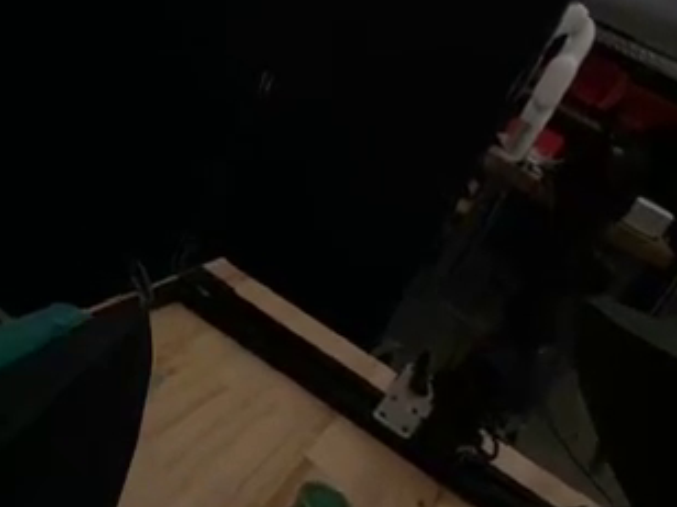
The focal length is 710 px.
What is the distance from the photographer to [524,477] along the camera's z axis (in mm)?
920

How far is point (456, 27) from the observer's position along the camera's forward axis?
4.911ft

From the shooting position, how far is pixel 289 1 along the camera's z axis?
1667 millimetres

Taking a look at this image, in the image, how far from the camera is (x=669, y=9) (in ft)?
14.98

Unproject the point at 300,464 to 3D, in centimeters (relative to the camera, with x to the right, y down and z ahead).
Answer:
(-4.0, 21.3, 73.5)

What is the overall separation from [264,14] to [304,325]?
3.265ft

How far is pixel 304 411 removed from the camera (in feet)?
2.70

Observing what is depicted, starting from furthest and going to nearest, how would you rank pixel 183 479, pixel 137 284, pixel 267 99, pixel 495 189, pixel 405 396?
pixel 495 189 > pixel 267 99 > pixel 405 396 > pixel 137 284 > pixel 183 479

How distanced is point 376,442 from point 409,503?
0.303ft

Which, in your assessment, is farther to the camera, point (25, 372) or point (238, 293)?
point (238, 293)

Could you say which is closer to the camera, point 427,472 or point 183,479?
point 183,479

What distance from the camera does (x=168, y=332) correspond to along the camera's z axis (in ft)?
2.72

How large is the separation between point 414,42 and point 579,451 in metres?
2.28

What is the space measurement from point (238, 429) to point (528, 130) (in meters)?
2.21

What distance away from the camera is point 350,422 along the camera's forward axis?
2.781 ft

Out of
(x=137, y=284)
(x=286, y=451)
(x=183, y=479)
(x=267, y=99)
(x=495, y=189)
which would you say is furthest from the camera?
(x=495, y=189)

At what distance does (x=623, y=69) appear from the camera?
4.24 metres

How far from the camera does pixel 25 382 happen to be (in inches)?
2.91

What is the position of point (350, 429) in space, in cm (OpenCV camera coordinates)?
(1.2, 20.2, 83.8)

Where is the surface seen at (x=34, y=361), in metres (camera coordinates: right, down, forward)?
(-0.035, 0.012, 0.080)

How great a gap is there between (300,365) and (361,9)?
0.99 metres

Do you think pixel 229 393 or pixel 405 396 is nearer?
pixel 229 393
